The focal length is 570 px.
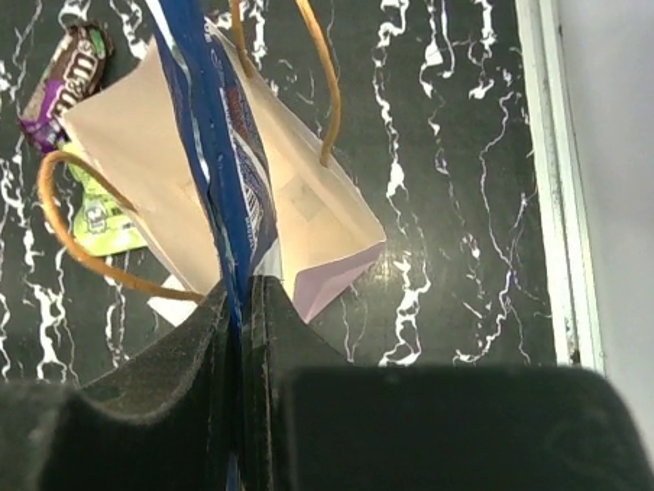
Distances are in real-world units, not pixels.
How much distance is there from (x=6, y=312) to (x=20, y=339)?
2.6cm

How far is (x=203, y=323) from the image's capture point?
0.336ft

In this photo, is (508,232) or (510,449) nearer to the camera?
(510,449)

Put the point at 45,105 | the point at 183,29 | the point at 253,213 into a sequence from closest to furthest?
the point at 183,29, the point at 253,213, the point at 45,105

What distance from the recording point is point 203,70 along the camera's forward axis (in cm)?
11.1

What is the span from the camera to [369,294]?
45.0 cm

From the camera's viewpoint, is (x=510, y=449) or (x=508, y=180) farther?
(x=508, y=180)

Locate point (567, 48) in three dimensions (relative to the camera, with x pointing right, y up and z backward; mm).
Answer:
(207, 170, -500)

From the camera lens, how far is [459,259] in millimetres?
455

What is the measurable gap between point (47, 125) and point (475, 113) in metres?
0.342

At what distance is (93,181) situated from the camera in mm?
434

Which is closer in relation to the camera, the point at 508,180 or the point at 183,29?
the point at 183,29

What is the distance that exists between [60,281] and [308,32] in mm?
293

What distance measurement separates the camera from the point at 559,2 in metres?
0.506

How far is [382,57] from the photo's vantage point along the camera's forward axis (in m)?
0.473

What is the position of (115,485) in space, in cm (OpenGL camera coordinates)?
(-1.2, -1.4, -3.2)

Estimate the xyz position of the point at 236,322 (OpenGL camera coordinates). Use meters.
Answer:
(-0.017, -0.014, -0.107)

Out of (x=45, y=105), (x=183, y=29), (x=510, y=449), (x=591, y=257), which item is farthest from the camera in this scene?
(x=591, y=257)

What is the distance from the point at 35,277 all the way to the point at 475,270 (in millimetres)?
353

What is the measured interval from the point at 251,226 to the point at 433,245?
1.102 feet

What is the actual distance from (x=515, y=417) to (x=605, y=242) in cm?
48.4

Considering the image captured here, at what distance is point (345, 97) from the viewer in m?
0.469

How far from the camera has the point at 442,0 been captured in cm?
48.0
